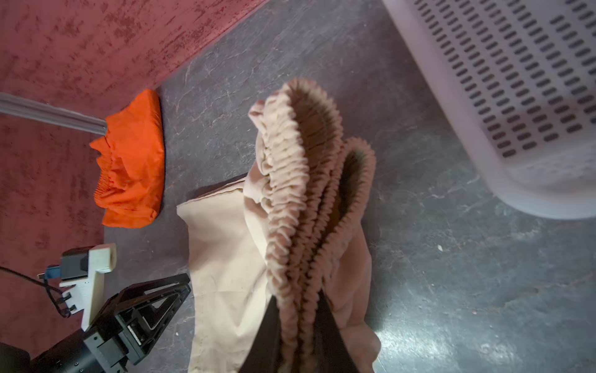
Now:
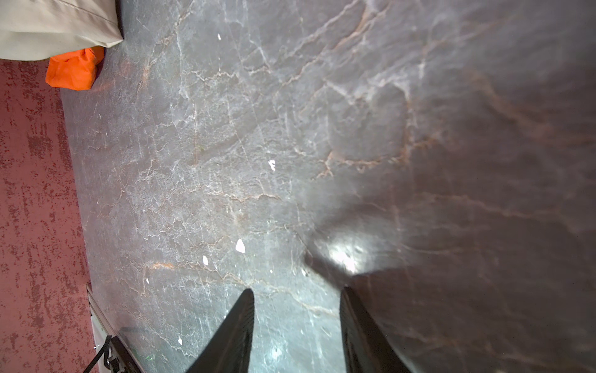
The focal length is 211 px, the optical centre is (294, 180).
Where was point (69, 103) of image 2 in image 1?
[116, 230]
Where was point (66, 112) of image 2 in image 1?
[110, 236]
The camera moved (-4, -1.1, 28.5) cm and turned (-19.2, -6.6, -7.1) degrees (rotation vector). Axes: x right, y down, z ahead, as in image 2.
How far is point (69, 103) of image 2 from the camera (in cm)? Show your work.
In image 1: (116, 230)
Lens distortion: small
Without the rotation = (116, 230) rotated by (19.2, 6.6, 7.1) degrees = (155, 138)
Disparity in x = 155 - 69 = 86 px
Pixels from centre = 155 - 294 = -139 px
Depth = (focal length · move right - pixels from centre · move ahead) / disparity = (211 · (-4) - (-139) · 28.5) / 86 = (-844 - (-3961.5)) / 86 = 3117.5 / 86 = 36.2 cm
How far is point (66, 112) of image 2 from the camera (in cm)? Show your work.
In image 1: (110, 236)
Lens distortion: small
Without the rotation = (110, 236) rotated by (19.2, 6.6, 7.1) degrees = (150, 143)
Disparity in x = 150 - 66 = 84 px
Pixels from centre = 150 - 294 = -144 px
Depth = (focal length · move right - pixels from centre · move ahead) / disparity = (211 · (-4) - (-144) · 28.5) / 84 = (-844 - (-4104)) / 84 = 3260 / 84 = 38.8 cm
